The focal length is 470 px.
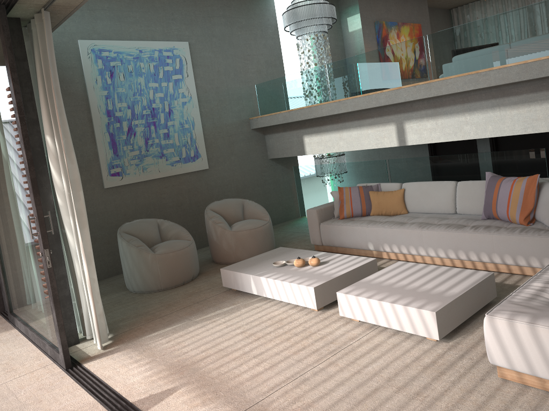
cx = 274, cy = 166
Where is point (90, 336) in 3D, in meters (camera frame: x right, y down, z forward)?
(-1.68, 1.57, 4.33)

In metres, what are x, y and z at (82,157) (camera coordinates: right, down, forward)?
(-2.59, -0.11, 6.40)

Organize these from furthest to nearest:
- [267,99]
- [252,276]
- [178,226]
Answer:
1. [267,99]
2. [178,226]
3. [252,276]

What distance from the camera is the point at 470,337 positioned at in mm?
3313

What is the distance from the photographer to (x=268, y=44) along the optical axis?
8.67 m

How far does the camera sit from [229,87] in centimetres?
805

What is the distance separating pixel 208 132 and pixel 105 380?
473 centimetres

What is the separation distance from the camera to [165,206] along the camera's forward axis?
23.5 feet

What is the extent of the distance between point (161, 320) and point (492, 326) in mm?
3050

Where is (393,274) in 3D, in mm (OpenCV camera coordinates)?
(1036, 948, 4135)

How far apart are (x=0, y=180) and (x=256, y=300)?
274 centimetres

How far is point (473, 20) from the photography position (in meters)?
12.6

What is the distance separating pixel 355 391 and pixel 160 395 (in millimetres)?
1298

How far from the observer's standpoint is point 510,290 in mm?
4011

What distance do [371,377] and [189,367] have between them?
4.43 feet

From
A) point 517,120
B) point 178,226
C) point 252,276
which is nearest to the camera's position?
point 252,276

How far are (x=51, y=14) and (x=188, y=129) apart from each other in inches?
136

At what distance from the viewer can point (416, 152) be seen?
815cm

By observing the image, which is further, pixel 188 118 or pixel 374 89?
pixel 188 118

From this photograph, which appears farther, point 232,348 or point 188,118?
point 188,118

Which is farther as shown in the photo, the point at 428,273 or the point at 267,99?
the point at 267,99

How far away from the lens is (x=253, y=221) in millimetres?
6457

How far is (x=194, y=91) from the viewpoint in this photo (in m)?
7.57
